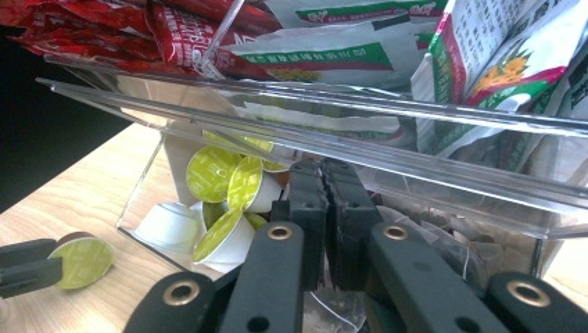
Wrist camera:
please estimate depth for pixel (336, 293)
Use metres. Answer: 0.163
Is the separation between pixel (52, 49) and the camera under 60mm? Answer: nope
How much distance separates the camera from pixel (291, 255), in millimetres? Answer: 64
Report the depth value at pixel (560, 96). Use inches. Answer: 3.5
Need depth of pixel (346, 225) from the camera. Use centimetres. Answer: 7.9
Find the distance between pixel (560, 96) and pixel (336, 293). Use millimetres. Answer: 130
